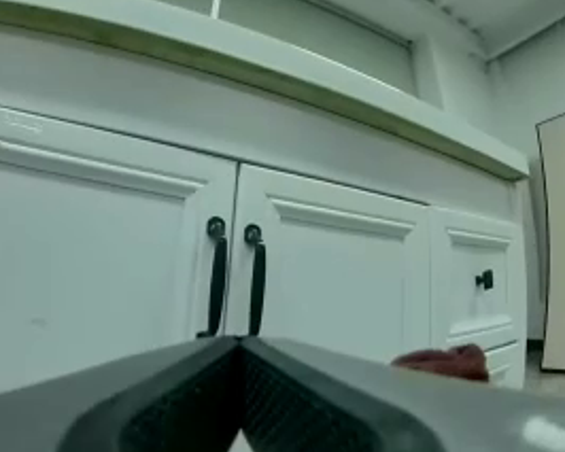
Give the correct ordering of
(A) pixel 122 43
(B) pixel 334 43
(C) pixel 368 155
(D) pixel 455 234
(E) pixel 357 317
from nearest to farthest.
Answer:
(A) pixel 122 43 → (E) pixel 357 317 → (C) pixel 368 155 → (D) pixel 455 234 → (B) pixel 334 43

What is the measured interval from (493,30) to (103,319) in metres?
3.656

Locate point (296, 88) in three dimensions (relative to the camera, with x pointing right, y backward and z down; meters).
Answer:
(0.019, -0.344, -0.156)

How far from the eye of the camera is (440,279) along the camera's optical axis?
45.0 cm

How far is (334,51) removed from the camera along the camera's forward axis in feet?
6.759

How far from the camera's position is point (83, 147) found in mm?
242

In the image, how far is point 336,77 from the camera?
358mm

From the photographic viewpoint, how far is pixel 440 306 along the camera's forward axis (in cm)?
44.3

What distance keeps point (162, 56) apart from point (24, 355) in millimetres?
307

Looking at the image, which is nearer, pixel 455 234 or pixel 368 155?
pixel 368 155

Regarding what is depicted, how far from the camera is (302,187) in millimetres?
351

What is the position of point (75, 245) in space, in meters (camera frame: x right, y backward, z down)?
(-0.173, -0.237, 0.021)

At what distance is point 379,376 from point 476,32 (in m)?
3.598

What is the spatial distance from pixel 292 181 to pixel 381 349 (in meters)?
0.230

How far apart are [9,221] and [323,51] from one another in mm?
2226

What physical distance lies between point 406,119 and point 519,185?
41.7 centimetres

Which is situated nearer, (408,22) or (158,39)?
(158,39)

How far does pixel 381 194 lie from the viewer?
416 millimetres

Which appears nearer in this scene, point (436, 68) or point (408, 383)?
point (408, 383)

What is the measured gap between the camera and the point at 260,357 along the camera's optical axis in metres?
0.103

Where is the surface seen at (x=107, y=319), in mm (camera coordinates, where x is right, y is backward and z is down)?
(-144, -244, 83)

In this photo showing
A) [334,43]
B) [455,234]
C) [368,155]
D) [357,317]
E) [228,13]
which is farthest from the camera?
[334,43]

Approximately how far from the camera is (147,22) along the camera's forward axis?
0.250 meters
